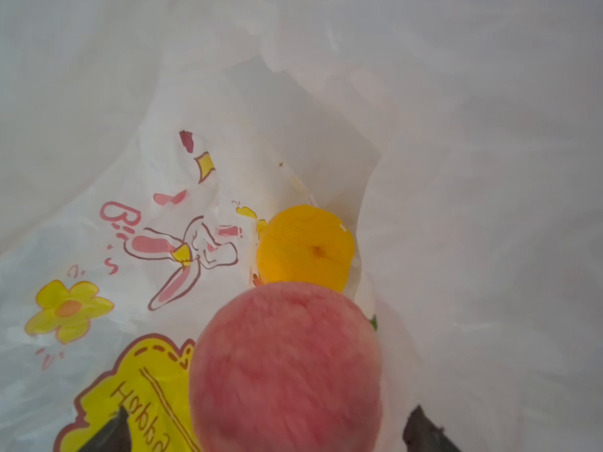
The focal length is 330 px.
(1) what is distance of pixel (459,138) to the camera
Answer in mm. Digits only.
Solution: 215
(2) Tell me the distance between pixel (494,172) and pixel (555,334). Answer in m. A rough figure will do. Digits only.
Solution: 0.09
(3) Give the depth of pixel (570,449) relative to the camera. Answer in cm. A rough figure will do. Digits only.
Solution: 20
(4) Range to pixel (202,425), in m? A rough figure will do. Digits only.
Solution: 0.09
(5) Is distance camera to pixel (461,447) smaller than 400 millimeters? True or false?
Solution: True
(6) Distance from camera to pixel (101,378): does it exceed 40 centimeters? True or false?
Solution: False
